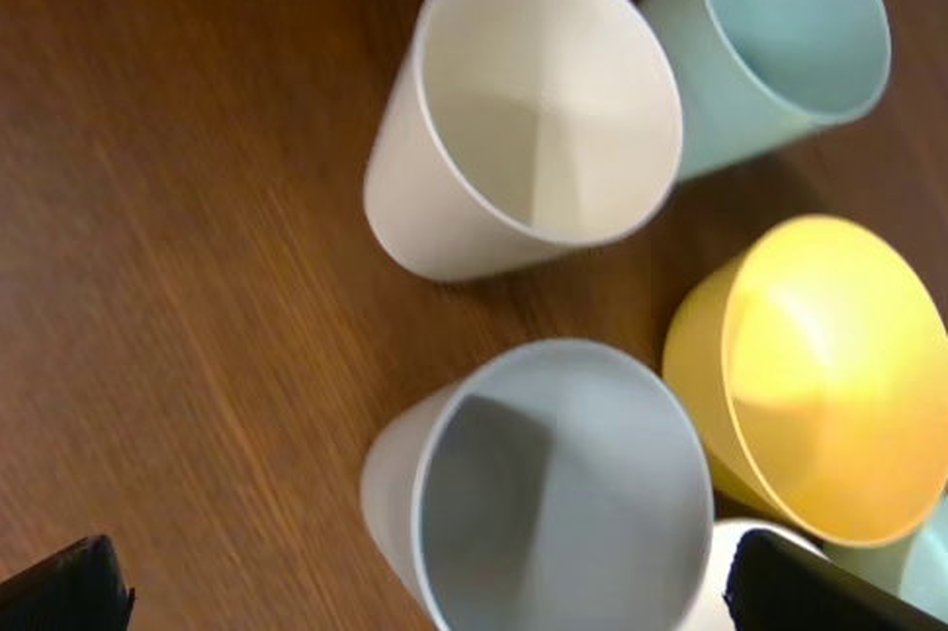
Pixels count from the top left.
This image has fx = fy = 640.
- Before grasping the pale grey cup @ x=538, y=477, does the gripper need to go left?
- no
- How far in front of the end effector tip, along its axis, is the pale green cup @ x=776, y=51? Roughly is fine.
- 18 cm ahead.
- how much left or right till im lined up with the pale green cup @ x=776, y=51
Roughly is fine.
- It comes to 12 cm right.
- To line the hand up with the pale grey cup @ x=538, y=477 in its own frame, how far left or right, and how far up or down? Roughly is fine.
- Go 3 cm right and 6 cm down.
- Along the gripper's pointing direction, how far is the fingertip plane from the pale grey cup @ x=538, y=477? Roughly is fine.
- It's 9 cm.
